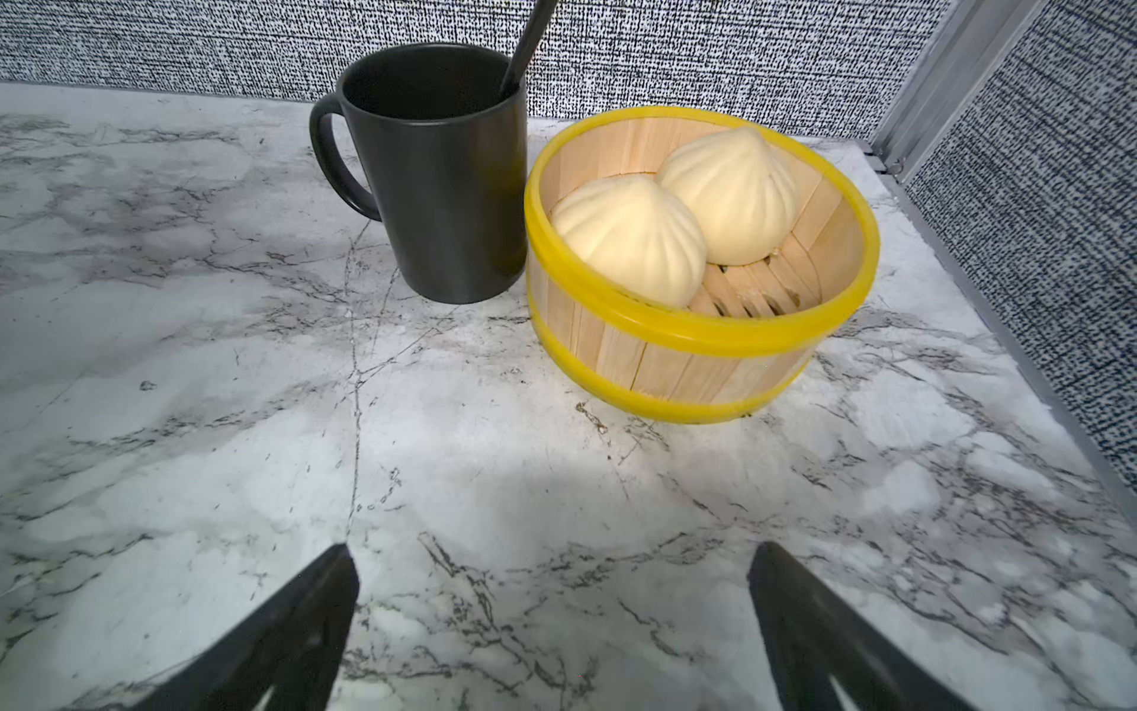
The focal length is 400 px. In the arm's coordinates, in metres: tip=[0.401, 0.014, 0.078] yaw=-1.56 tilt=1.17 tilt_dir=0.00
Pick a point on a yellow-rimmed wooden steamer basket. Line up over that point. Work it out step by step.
Yellow-rimmed wooden steamer basket: at (696, 364)
Spot straight below the gripper: (550, 618)
Gap right in the image ≈ 0.056 m
Gap up in the image ≈ 0.073 m
Image right, in the arm's axes = (cos(yaw), sin(yaw)) = (cos(-1.56), sin(-1.56)) = (0.011, -1.000)
Image up, in the arm's axes = (-sin(yaw), cos(yaw)) = (1.000, 0.011)
Move = gap right × image right + gap up × image up = 0.056 × (0.011, -1.000) + 0.073 × (1.000, 0.011) = (0.074, -0.055) m
Target = tip + move = (0.401, 0.014) + (0.074, -0.055) = (0.475, -0.041) m
Distance to move = √(0.074² + (-0.055)²) = 0.092 m
Lined up to begin with (within 0.02 m)? 0.092 ≥ 0.02, so no
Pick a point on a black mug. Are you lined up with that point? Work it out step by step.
Black mug: at (436, 134)
Spot straight below the gripper: (550, 618)
Gap right in the image ≈ -0.050 m
Gap up in the image ≈ 0.139 m
Image right, in the arm's axes = (cos(yaw), sin(yaw)) = (cos(-1.56), sin(-1.56)) = (0.011, -1.000)
Image up, in the arm's axes = (-sin(yaw), cos(yaw)) = (1.000, 0.011)
Move = gap right × image right + gap up × image up = -0.050 × (0.011, -1.000) + 0.139 × (1.000, 0.011) = (0.138, 0.052) m
Target = tip + move = (0.401, 0.014) + (0.138, 0.052) = (0.539, 0.066) m
Distance to move = √(0.138² + 0.052²) = 0.147 m
Lined up (within 0.02 m)? 0.147 ≥ 0.02, so no
